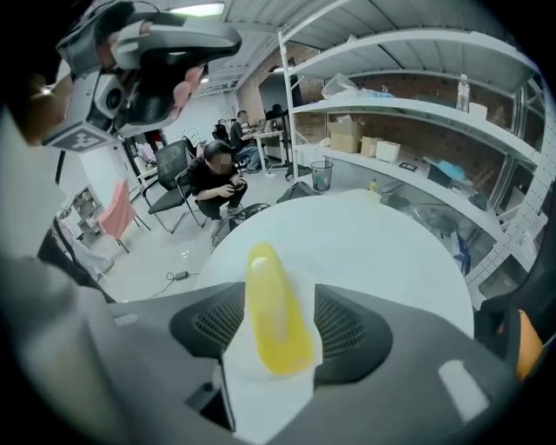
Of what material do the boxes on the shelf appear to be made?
Brown cardboard
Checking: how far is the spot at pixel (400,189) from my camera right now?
~100.3cm
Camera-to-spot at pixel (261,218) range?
~29.3cm
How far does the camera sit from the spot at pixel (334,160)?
~167.8cm
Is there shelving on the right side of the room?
Yes, there is a white shelving unit on the right side of the room.
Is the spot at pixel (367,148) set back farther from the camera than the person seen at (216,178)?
no
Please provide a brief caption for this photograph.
Gripper holding a yellow object above a white table
